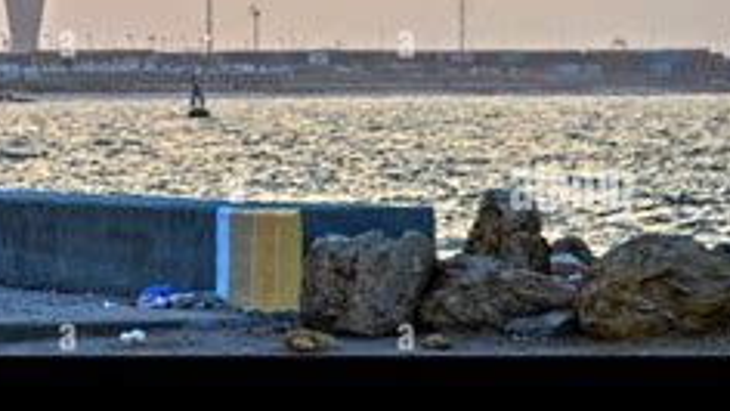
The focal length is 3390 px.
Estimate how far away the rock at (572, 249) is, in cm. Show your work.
Edge pixels: (549, 246), (595, 257)
Actual size ≈ 39.8 cm
Size in pixels = √((595 − 549)² + (257 − 246)²) = 47 px
Distance from the camera = focal length × actual size / size in pixels = 3390 × 39.8 / 47 = 2870.7 cm
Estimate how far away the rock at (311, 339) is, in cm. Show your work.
Edge pixels: (283, 341), (333, 341)
Actual size ≈ 28.9 cm
Size in pixels = 333 − 283 = 50 px
Distance from the camera = focal length × actual size / size in pixels = 3390 × 28.9 / 50 = 1959.4 cm
